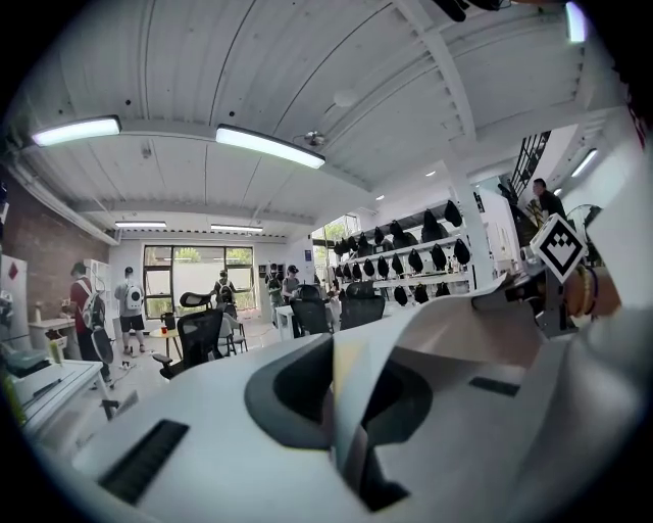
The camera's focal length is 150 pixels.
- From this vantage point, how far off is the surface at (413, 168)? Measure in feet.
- 6.7 ft
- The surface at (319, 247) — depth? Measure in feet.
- 18.0 ft
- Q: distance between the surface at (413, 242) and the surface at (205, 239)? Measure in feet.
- 15.7 ft
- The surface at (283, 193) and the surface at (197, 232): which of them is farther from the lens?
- the surface at (197, 232)
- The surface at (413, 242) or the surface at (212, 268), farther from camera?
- the surface at (212, 268)
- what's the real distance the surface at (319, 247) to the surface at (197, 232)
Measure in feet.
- 12.7 ft
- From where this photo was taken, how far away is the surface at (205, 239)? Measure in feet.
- 11.6 ft
